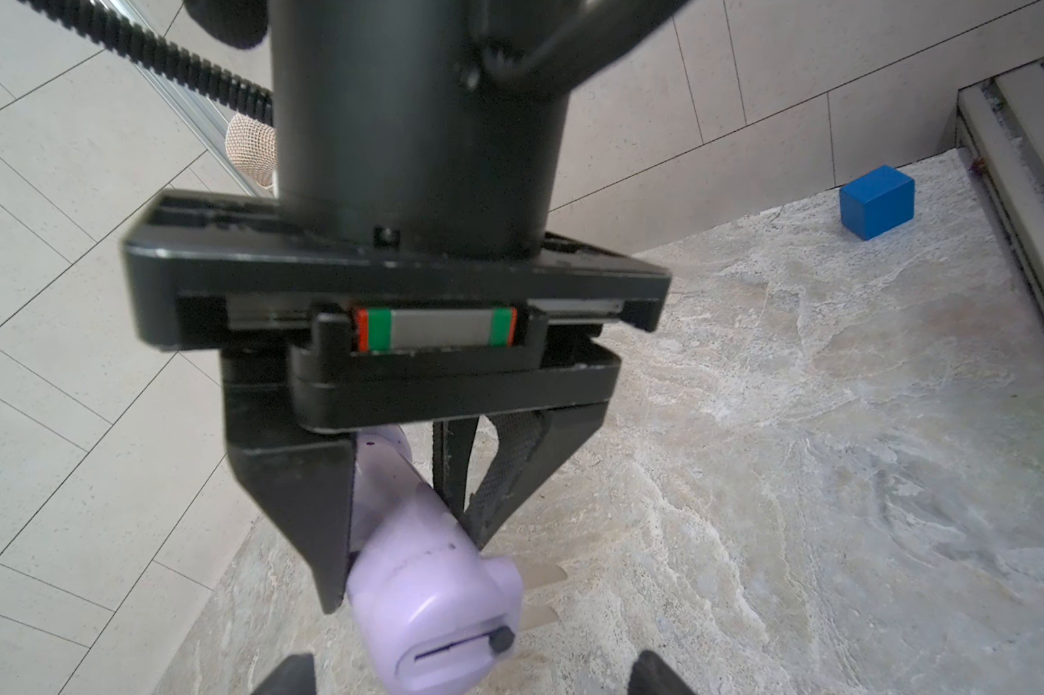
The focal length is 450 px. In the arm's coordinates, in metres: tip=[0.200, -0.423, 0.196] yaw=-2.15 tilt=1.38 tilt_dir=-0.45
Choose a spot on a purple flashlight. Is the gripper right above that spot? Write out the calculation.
Purple flashlight: pixel (440, 616)
Going straight down, the gripper lands: below the picture
Gap right in the picture: about -0.008 m
Gap up in the picture: about 0.012 m
Picture right, in the arm's axes = (cos(yaw), sin(yaw)) = (cos(-2.15), sin(-2.15)) = (-0.547, -0.837)
Picture up, in the arm's axes = (-sin(yaw), cos(yaw)) = (0.837, -0.547)
Move = gap right * picture right + gap up * picture up = -0.008 * (-0.547, -0.837) + 0.012 * (0.837, -0.547) = (0.014, 0.000) m
Target = tip + move = (0.200, -0.423) + (0.014, 0.000) = (0.214, -0.423) m
Length of the move = sqrt(0.014^2 + 0.000^2) = 0.014 m
Lined up (within 0.02 m)? 0.014 < 0.02, so yes
